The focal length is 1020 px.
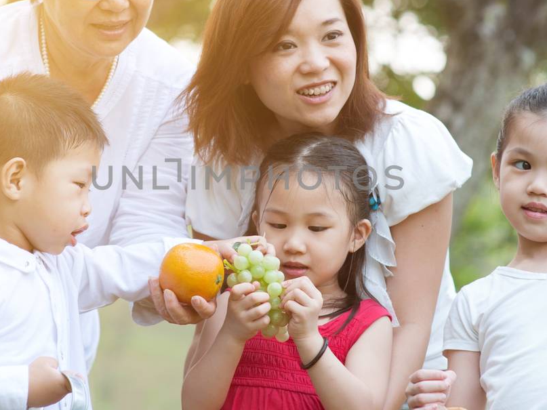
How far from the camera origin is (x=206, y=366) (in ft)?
7.72

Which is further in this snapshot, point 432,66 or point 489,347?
point 432,66

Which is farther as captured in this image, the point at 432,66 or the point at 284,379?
the point at 432,66

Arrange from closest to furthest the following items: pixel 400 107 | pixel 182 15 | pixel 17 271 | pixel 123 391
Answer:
pixel 17 271
pixel 400 107
pixel 182 15
pixel 123 391

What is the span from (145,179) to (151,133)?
136 millimetres

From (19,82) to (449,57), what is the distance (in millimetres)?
4050

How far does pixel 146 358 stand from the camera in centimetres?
1689

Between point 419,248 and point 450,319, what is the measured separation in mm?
200

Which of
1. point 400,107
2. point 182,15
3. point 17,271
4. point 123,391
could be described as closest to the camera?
point 17,271

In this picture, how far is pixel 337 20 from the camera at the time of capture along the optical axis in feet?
8.70

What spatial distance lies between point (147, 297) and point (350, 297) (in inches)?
20.8

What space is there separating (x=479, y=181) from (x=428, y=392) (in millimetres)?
4174

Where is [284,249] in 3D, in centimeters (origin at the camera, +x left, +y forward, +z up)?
(-3, 246, -11)

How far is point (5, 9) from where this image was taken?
9.56ft

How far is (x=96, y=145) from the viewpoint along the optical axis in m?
2.36

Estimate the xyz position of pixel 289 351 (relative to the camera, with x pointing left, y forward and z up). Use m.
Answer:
(-0.04, 2.47, -0.35)

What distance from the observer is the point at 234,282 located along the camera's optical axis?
7.37 feet

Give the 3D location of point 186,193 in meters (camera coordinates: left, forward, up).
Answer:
(0.25, 2.95, 0.03)

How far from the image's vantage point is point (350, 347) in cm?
242

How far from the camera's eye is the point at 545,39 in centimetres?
605

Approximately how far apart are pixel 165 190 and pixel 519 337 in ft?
3.54

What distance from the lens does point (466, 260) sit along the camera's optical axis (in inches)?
389

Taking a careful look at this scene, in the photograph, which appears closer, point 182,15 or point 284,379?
point 284,379
